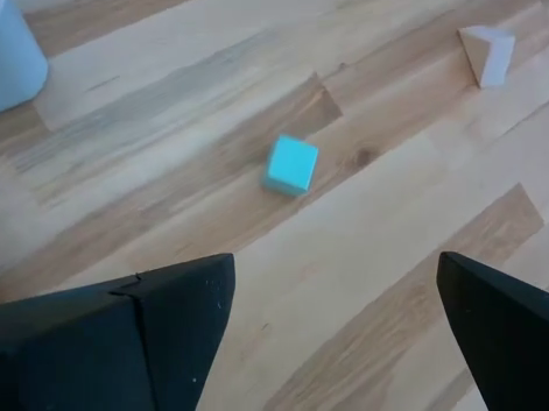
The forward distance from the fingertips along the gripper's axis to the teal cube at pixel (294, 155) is 15.2 cm.
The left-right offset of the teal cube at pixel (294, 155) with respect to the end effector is 1.6 cm left.
